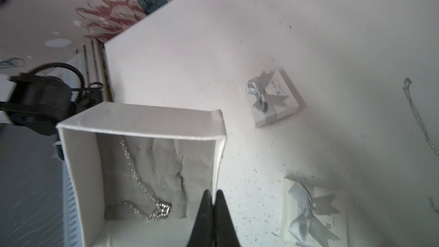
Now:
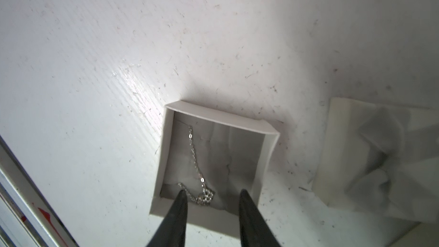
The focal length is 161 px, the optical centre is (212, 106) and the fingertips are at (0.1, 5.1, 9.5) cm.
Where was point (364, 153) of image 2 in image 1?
[296, 208]
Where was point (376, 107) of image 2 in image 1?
[295, 182]
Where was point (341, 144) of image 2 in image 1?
[285, 202]
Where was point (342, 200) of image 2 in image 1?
[289, 236]
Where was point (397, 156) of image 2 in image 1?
[311, 210]
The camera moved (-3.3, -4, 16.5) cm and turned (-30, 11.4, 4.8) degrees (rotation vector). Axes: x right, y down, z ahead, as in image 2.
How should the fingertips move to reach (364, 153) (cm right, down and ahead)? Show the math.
Same point in image 1: (296, 208)
Lens distortion: small
Without the rotation = (296, 208) rotated by (30, -11.4, -4.8) degrees = (253, 105)
Shift in x = 253 - 364 = -111 px
Pixels from centre = 253 - 212 = 41 px
Depth = (focal length * move right - pixels from centre * move ahead) / shift = (161 * (-3.3) - 41 * 16.5) / (-111) = (-531.3 - 676.5) / (-111) = -1207.8 / (-111) = 10.9 cm
Right of the camera ≈ 10.3 cm
Down from the camera ≈ 3.0 cm
From the fingertips = (right, down, depth) - fingertips = (10.3, 3.0, 10.9) - (0.1, 5.1, 9.5) = (10.2, -2.1, 1.4) cm
Between the fingers? no
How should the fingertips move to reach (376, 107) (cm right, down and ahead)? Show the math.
Same point in image 1: (295, 182)
Lens distortion: small
Without the rotation = (295, 182) rotated by (30, -11.4, -4.8) degrees = (254, 86)
Shift in x = 254 - 376 = -122 px
Pixels from centre = 254 - 212 = 42 px
Depth = (focal length * move right - pixels from centre * move ahead) / shift = (161 * (-3.3) - 42 * 16.5) / (-122) = (-531.3 - 693) / (-122) = -1224.3 / (-122) = 10.0 cm
Right of the camera = (x - centre x) * depth / focal length = (376 - 212) * 10.0 / 161 = 10.2 cm
Down from the camera = (y - centre y) * depth / focal length = (107 - 106) * 10.0 / 161 = 0.1 cm
From the fingertips = (right, down, depth) - fingertips = (10.2, 0.1, 10.0) - (0.1, 5.1, 9.5) = (10.1, -5.0, 0.5) cm
Between the fingers? no
